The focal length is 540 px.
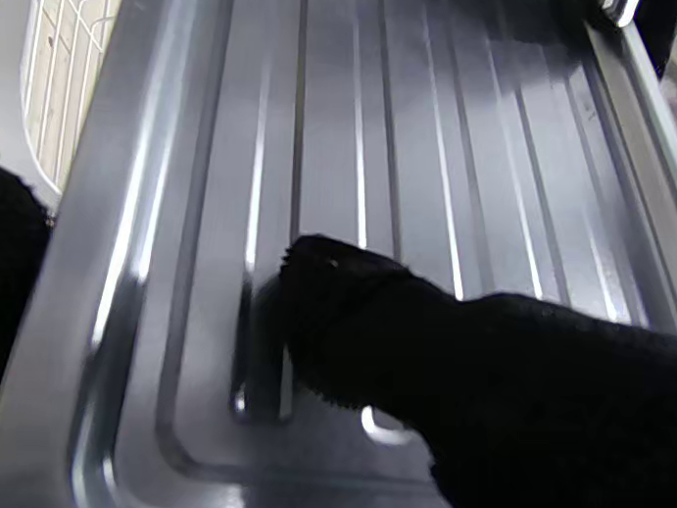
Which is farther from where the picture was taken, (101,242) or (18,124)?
(18,124)

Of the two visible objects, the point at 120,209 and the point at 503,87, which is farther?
the point at 503,87

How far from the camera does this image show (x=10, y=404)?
0.075 meters

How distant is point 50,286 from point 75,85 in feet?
1.211

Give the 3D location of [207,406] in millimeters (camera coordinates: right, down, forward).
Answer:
(-23, 27, 95)

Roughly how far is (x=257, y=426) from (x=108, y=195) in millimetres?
49

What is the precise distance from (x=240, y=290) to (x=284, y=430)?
2.9cm

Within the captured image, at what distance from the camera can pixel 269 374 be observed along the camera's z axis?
10.3 cm

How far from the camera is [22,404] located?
0.075m

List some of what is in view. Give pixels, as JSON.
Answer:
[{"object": "tray", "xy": [381, 159]}]

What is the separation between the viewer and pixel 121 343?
0.091 metres

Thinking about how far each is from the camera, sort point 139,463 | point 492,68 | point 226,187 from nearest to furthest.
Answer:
1. point 139,463
2. point 226,187
3. point 492,68

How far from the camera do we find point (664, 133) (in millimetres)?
162

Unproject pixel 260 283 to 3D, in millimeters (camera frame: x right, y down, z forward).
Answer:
(-16, 6, 113)

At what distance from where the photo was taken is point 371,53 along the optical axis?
162 mm

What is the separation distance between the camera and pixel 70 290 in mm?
83

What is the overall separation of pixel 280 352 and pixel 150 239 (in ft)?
0.111

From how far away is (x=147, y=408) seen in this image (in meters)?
0.090
